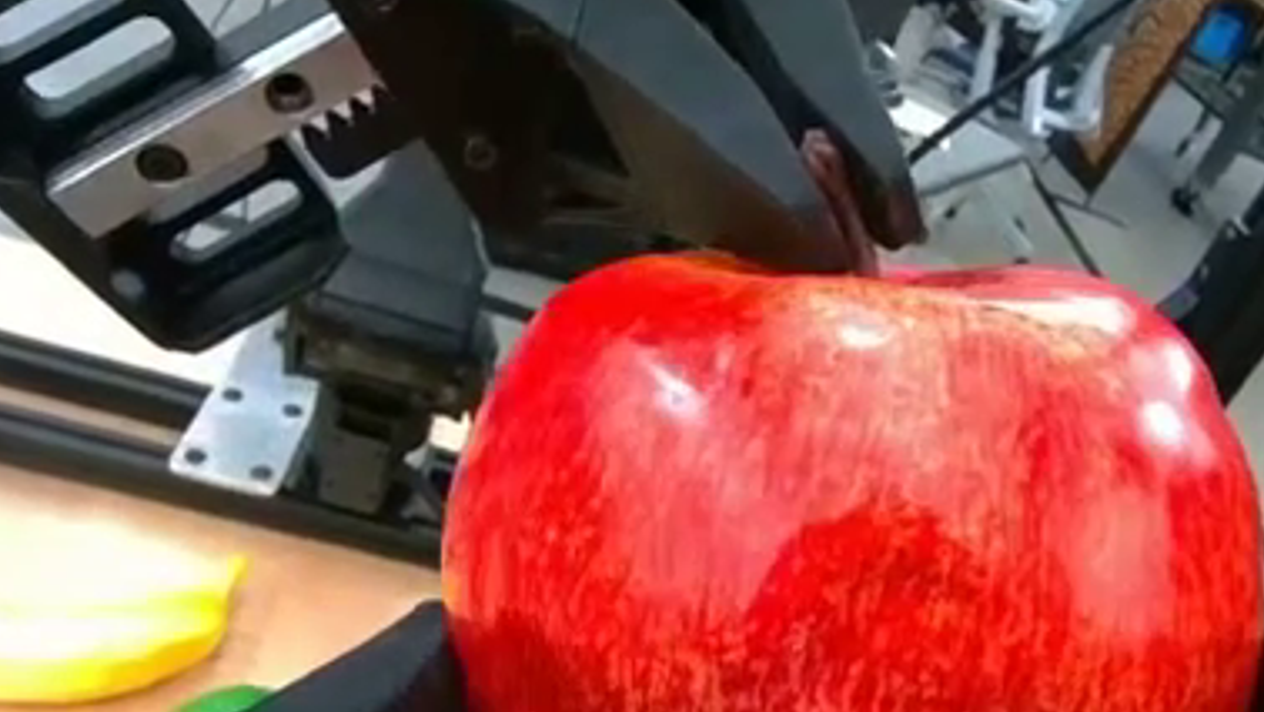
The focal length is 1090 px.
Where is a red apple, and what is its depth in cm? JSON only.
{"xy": [857, 526], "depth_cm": 7.7}
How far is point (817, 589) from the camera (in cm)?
7.7
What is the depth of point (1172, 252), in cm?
442.0
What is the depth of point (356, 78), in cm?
15.0
